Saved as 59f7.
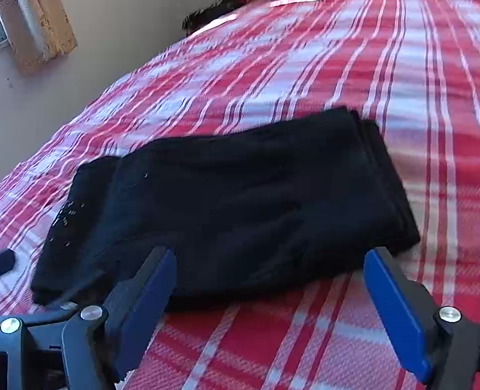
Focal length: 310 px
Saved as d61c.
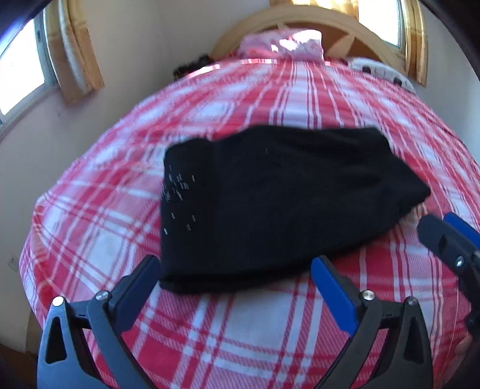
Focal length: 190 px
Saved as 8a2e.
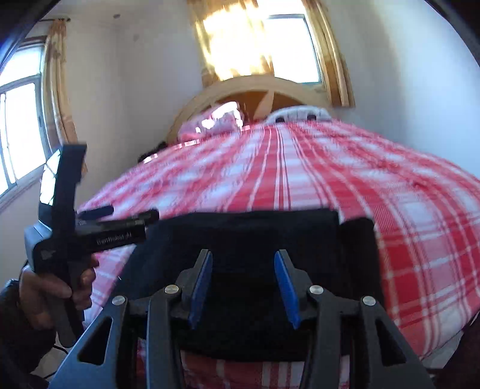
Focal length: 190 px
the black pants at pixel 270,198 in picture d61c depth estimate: 15 centimeters
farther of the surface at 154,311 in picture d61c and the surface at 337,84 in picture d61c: The surface at 337,84 in picture d61c
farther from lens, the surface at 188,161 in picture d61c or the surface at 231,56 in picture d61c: The surface at 231,56 in picture d61c
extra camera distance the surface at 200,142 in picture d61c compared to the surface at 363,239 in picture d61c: 8 centimeters
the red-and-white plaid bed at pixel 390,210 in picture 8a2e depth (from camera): 19 centimeters
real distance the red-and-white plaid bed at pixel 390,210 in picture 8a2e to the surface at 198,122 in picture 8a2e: 149 centimeters
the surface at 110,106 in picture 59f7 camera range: 54 centimeters
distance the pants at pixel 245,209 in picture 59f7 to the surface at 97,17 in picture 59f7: 163 centimeters
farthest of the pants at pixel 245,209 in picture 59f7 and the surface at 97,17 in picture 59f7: The surface at 97,17 in picture 59f7
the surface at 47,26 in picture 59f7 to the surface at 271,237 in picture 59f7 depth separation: 77 centimeters
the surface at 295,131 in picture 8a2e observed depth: 98 centimeters
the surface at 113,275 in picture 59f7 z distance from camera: 19 centimeters
